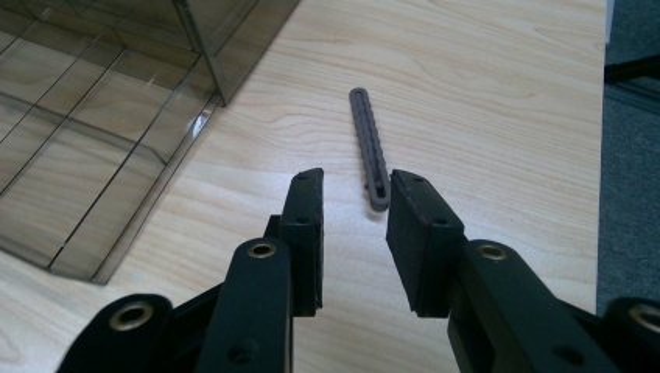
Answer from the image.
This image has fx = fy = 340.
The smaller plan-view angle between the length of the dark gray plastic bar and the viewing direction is 7 deg.
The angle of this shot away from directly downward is 25 deg.
